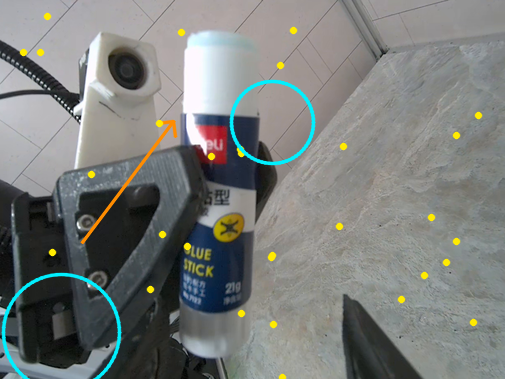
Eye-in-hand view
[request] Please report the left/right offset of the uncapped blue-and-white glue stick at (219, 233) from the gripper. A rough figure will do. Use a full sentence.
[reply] The horizontal offset in the image from the tool tip to the uncapped blue-and-white glue stick at (219, 233) is 1 cm to the left.
